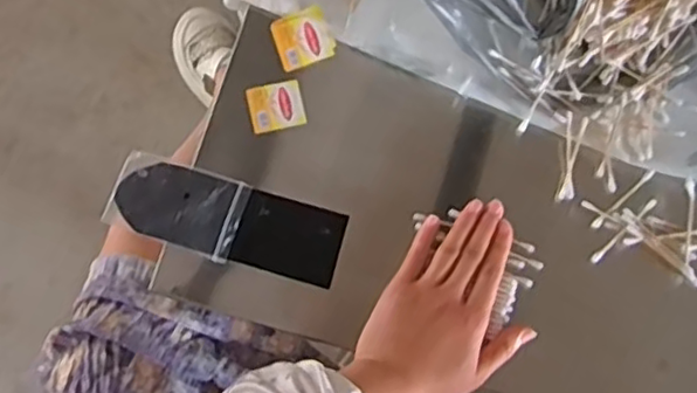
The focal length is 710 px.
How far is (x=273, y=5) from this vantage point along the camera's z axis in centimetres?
60.5

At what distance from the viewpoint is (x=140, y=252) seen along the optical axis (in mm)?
635

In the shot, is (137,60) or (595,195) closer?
(595,195)

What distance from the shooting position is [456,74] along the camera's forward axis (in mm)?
593

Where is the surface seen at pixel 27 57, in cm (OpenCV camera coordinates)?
(-50.9, -22.0, 112.8)

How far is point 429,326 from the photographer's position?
1.726ft

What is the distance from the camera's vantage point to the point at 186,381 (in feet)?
1.880

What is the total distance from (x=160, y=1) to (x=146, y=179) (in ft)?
2.194

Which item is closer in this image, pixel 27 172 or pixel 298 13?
pixel 298 13

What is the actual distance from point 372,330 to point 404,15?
0.254m

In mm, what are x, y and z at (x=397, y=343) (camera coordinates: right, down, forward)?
(36, 108, 525)

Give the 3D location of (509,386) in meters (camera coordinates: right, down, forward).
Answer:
(0.247, 0.291, 1.090)

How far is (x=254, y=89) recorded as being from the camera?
0.598m

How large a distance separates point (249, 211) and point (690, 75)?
0.377 meters

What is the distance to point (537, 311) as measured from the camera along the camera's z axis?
3.570 feet

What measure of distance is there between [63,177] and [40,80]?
0.167 m

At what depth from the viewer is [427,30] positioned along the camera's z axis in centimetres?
58.1

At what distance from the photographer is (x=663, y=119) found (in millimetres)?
595

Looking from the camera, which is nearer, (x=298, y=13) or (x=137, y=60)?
(x=298, y=13)

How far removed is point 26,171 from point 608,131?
0.866m

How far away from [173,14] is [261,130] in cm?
64.3
